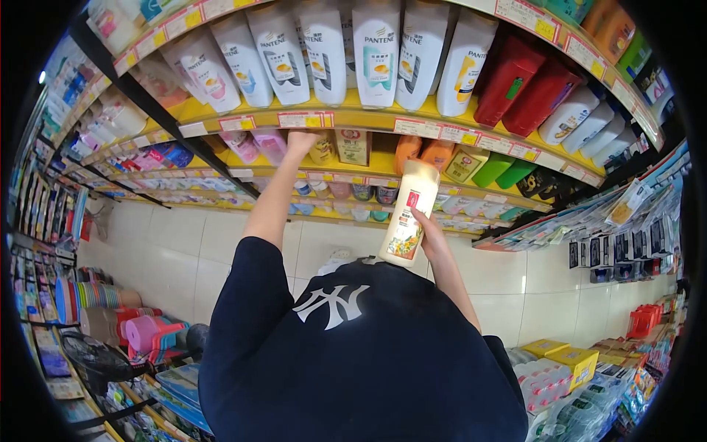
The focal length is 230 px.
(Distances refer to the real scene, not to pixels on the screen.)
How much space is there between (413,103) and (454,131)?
0.313 feet

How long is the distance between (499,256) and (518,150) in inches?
48.74

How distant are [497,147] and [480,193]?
277 mm

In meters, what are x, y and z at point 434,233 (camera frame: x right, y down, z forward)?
(0.159, 0.013, 0.409)

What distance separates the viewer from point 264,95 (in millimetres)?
353

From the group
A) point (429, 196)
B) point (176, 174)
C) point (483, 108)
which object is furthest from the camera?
point (176, 174)

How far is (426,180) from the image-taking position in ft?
1.400

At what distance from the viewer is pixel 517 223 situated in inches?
32.24

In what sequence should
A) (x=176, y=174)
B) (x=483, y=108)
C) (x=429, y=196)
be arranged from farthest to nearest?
(x=176, y=174) → (x=429, y=196) → (x=483, y=108)

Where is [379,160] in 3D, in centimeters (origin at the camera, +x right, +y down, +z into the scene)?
(8.5, -19.4, 64.4)

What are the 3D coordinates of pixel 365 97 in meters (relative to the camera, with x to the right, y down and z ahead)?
(0.024, -0.216, 0.334)

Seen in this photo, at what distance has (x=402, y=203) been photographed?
44.0cm

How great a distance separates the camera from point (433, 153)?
487 millimetres

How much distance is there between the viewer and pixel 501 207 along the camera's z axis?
719 mm

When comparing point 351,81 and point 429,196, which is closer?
point 351,81

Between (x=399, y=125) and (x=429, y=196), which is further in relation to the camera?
(x=429, y=196)

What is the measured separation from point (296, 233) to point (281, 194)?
41.81 inches

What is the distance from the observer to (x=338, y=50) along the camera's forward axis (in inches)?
9.95

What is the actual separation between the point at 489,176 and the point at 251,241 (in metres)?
0.628

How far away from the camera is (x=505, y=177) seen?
0.551 metres

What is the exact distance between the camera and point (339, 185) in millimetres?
817

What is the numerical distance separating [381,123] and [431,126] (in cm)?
9.4
